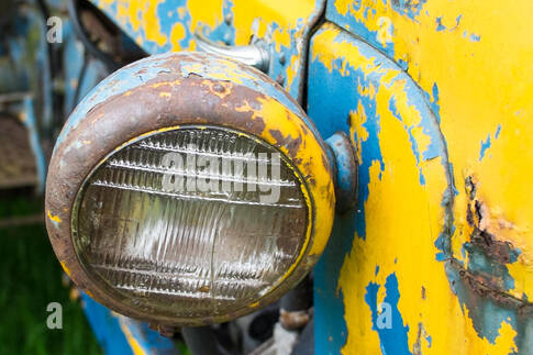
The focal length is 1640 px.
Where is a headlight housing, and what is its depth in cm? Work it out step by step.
Location: (190, 190)
Endpoints: (47, 204), (333, 176)
Span in the image = sqrt((333 - 47)^2 + (204 - 176)^2) = 287 px
Real span ≈ 18.0 cm
Depth = focal length * real span / span in the image = 1640 * 18.0 / 287 = 102.9 cm
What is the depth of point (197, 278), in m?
1.043
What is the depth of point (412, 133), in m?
1.017
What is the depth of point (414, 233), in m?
1.022
